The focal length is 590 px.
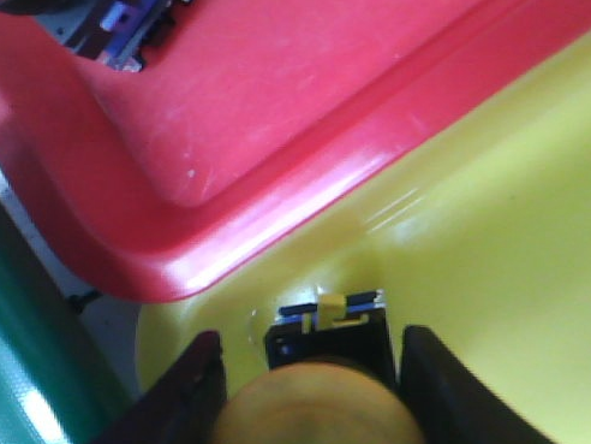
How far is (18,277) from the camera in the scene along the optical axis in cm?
13.8

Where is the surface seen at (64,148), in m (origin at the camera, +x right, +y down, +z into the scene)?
(-0.068, -0.021, 0.176)

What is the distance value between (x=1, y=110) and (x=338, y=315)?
111mm

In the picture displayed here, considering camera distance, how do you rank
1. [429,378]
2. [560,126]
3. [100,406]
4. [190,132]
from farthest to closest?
[190,132] → [560,126] → [100,406] → [429,378]

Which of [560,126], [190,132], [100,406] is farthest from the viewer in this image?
[190,132]

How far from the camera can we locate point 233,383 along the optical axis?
18.5 centimetres

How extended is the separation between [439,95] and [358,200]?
0.108ft

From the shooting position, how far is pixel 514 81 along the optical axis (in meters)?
0.135

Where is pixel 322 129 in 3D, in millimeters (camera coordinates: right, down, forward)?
(8, -26, 165)

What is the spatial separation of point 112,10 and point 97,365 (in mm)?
89

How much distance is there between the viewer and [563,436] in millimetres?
171

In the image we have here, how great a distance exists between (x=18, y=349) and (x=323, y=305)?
69 millimetres

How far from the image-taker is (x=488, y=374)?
175 millimetres

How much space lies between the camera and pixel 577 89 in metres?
0.159

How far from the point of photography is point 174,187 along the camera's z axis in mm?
190

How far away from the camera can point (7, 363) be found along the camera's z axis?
0.133m

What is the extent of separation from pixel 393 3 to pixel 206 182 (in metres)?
0.078

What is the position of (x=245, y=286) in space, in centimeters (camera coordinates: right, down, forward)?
(-1.4, 1.8, 16.8)

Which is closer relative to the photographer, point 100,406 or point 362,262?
point 100,406

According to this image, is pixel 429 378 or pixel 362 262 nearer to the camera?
pixel 429 378

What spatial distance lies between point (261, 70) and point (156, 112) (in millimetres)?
37

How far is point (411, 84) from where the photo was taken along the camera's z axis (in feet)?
0.463

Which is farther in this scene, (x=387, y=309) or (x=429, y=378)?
(x=387, y=309)
